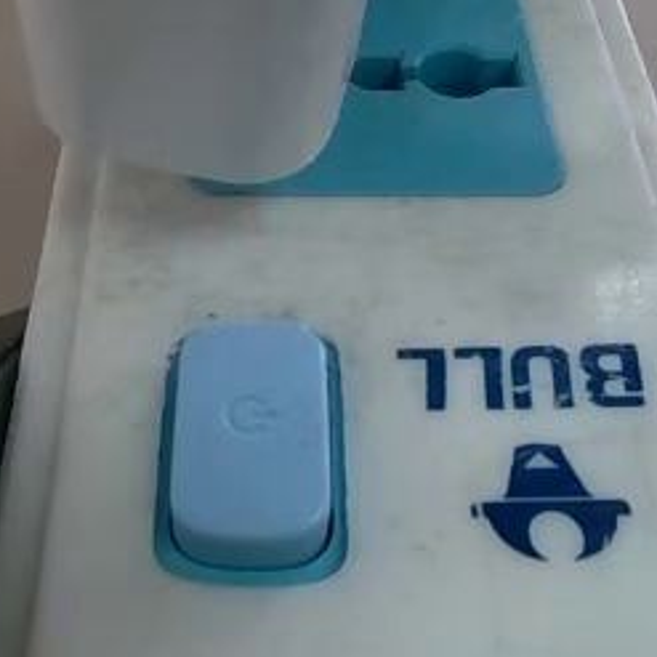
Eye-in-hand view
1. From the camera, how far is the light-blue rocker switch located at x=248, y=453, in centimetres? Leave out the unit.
7.1
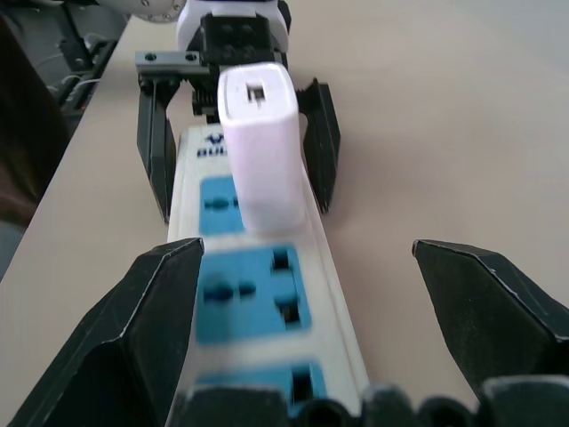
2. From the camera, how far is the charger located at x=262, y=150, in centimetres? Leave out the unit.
10.8
